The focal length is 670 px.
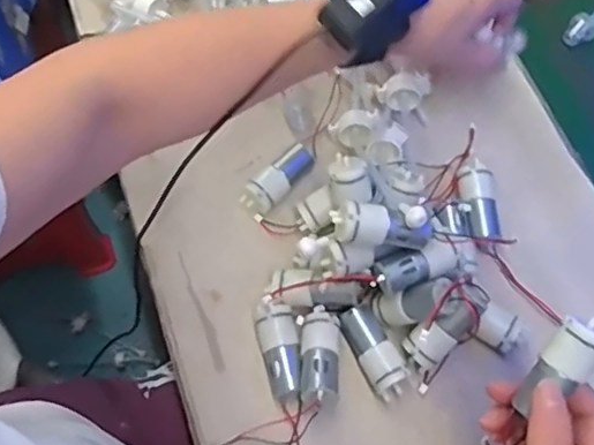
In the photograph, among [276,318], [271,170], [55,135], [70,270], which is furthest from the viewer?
[70,270]

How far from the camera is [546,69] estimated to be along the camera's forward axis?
622 millimetres

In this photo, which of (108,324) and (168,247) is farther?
(108,324)

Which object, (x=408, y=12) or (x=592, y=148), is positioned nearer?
(x=408, y=12)

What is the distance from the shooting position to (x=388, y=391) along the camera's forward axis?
1.460 ft

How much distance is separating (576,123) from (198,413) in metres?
0.429

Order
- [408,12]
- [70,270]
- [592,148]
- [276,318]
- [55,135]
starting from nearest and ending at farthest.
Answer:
[55,135] < [408,12] < [276,318] < [592,148] < [70,270]

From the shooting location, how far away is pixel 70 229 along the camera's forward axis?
120.5cm

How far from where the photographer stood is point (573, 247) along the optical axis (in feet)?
1.654

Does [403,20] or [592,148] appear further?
[592,148]

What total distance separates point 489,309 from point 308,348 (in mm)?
128

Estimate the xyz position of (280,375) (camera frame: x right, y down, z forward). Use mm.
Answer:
(-11, 100, 438)

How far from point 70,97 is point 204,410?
0.225m

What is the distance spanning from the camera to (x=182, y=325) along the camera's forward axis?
47.5 centimetres

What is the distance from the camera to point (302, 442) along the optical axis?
1.444 ft

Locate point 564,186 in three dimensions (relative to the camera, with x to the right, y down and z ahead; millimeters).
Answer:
(206, -28, 513)

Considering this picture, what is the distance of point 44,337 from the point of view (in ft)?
3.873

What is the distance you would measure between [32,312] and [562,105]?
0.943 meters

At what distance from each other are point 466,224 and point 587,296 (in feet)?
0.344

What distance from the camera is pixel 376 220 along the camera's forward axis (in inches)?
16.61

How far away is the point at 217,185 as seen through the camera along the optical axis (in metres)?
0.508

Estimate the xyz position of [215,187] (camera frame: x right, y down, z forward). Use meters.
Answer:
(-0.062, -0.027, 0.506)

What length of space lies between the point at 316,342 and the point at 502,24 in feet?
0.923
